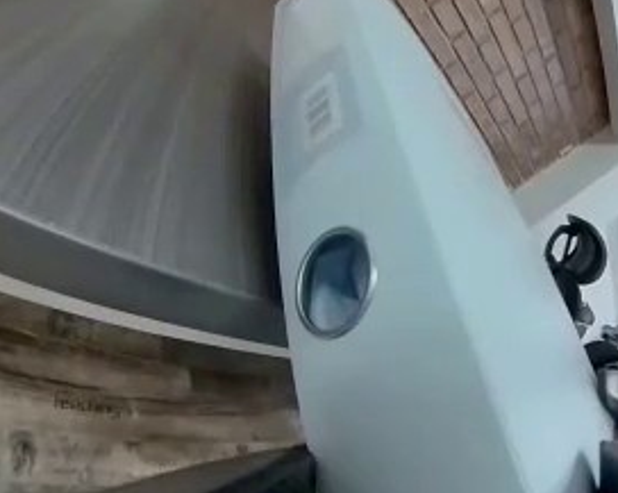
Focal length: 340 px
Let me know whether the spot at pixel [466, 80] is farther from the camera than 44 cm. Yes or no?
yes
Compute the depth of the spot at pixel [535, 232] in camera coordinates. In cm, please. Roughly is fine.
115
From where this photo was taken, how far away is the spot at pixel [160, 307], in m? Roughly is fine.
0.12
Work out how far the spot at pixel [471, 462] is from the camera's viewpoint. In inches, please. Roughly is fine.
3
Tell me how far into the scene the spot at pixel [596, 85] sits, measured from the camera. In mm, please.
893
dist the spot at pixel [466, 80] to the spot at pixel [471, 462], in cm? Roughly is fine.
108
